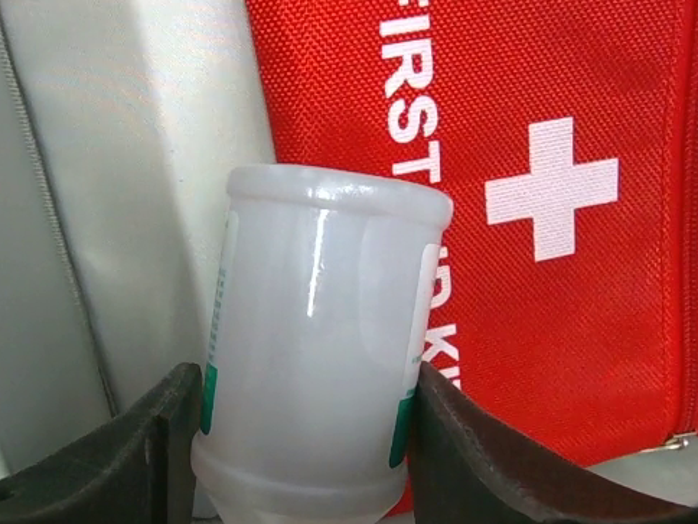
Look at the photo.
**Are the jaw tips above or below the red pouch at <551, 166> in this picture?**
Below

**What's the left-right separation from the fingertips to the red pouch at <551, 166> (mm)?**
Right 62 mm

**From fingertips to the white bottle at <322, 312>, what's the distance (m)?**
Approximately 0.043 m

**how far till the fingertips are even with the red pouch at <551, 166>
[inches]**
Approximately 1.7 in

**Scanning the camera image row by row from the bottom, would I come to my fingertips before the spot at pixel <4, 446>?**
No

